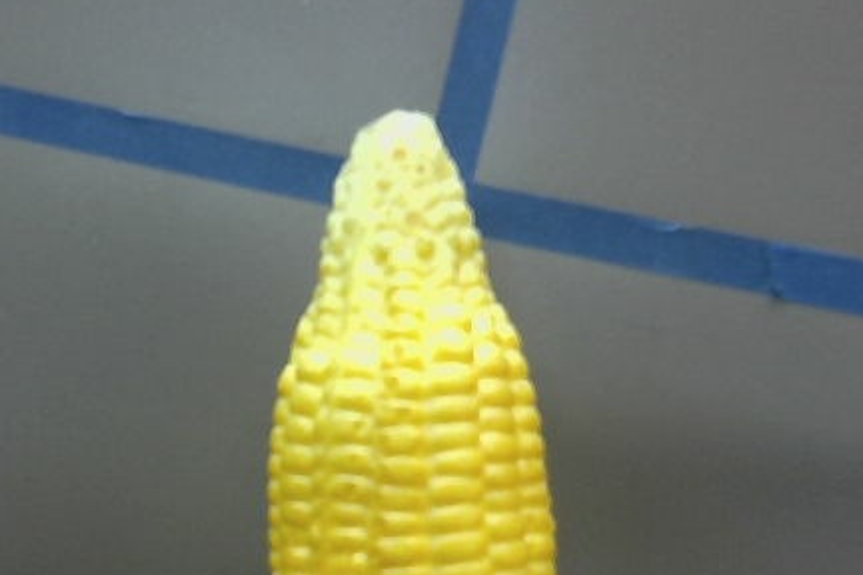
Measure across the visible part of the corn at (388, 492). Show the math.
True span ≈ 4.0 cm
Edge pixels: (270, 492), (548, 492)
Apparent span = 548 − 270 = 278 px
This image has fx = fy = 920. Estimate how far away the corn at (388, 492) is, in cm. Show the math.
Depth = focal length × true span ÷ apparent span = 920 × 4.0 ÷ 278 = 13.2 cm
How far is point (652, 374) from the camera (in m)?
0.178
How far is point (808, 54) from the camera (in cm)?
16.8
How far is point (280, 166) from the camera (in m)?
0.184
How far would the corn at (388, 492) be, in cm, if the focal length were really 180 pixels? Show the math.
Depth = focal length × true span ÷ apparent span = 180 × 4.0 ÷ 278 = 2.6 cm
